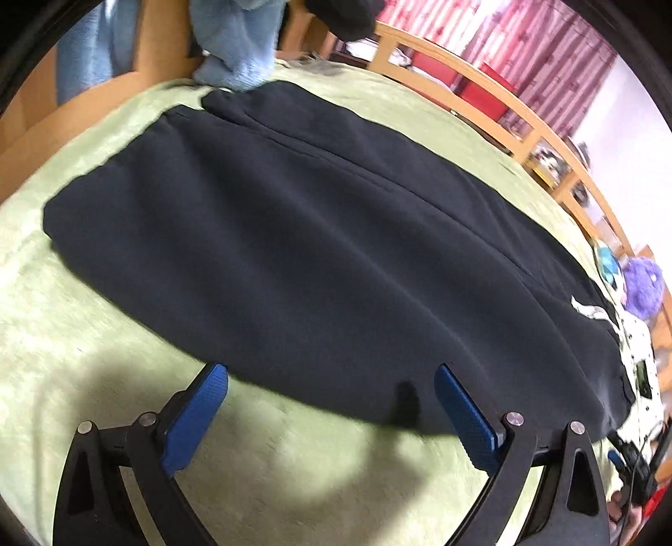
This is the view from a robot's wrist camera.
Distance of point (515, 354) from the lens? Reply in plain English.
From the viewpoint of this photo, point (515, 354) is 175 millimetres away.

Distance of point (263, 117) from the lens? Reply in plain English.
From the viewpoint of this photo, point (263, 117) is 258 millimetres away.

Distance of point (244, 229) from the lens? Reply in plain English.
From the viewpoint of this photo, point (244, 229) is 157 millimetres away.

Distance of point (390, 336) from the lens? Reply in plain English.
From the viewpoint of this photo, point (390, 336) is 144 millimetres away.

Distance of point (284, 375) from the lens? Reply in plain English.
From the viewpoint of this photo, point (284, 375) is 126 millimetres away.

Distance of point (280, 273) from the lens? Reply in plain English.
From the viewpoint of this photo, point (280, 273) is 148 millimetres away.

